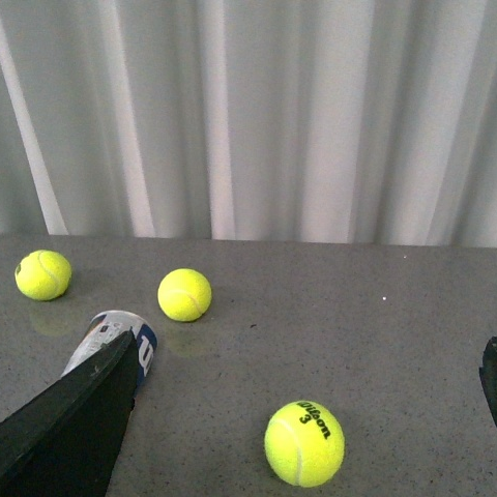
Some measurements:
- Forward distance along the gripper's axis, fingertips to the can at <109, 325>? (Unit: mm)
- 250 millimeters.
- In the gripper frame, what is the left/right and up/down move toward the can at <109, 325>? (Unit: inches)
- 6.8 inches to the left / 8.0 inches down.
